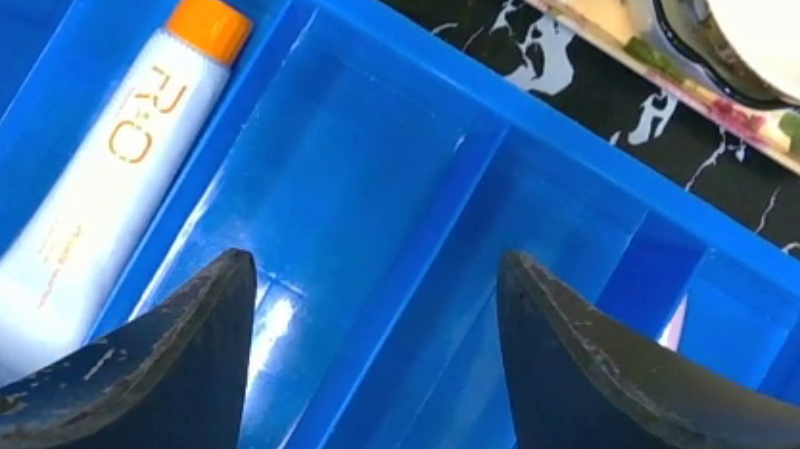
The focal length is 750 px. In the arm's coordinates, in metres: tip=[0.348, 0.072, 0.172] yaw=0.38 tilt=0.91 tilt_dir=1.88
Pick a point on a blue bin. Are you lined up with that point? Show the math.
Blue bin: pixel (365, 158)
Spot straight below the gripper: (351, 236)
Error right in the image ≈ 0.005 m
Error up in the image ≈ 0.031 m
Image right, in the arm's axes = (cos(yaw), sin(yaw)) = (cos(0.38), sin(0.38)) = (0.929, 0.371)
Image up, in the arm's axes = (-sin(yaw), cos(yaw)) = (-0.371, 0.929)
Move = error right * image right + error up * image up = 0.005 * (0.929, 0.371) + 0.031 * (-0.371, 0.929) = (-0.007, 0.031) m
New position = tip + move = (0.348, 0.072) + (-0.007, 0.031) = (0.341, 0.103) m
Distance to move = sqrt((-0.007)^2 + 0.031^2) = 0.032 m
Lined up (within 0.02 m)? 0.032 >= 0.02, so no
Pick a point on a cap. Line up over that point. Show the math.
Cap: pixel (202, 22)
Spot straight below the gripper: (351, 236)
Error right in the image ≈ -0.054 m
Error up in the image ≈ 0.078 m
Image right, in the arm's axes = (cos(yaw), sin(yaw)) = (cos(0.38), sin(0.38)) = (0.929, 0.371)
Image up, in the arm's axes = (-sin(yaw), cos(yaw)) = (-0.371, 0.929)
Move = error right * image right + error up * image up = -0.054 * (0.929, 0.371) + 0.078 * (-0.371, 0.929) = (-0.079, 0.052) m
New position = tip + move = (0.348, 0.072) + (-0.079, 0.052) = (0.269, 0.124) m
Distance to move = sqrt((-0.079)^2 + 0.052^2) = 0.095 m
Lined up to begin with (within 0.02 m)? 0.095 >= 0.02, so no
